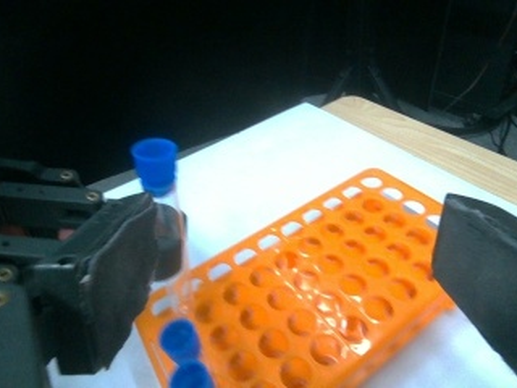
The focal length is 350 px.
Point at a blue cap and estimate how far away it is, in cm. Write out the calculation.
Pixel: (154, 151)
Edges: (136, 167), (175, 167)
Size in pixels = 175 − 136 = 39 px
Real size ≈ 1.4 cm
Distance = focal length × real size ÷ size in pixels = 350 × 1.4 ÷ 39 = 12.6 cm
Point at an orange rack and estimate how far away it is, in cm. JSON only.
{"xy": [319, 295], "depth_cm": 23.5}
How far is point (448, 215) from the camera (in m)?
0.088
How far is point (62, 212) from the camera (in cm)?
17.5
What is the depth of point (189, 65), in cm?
107.2
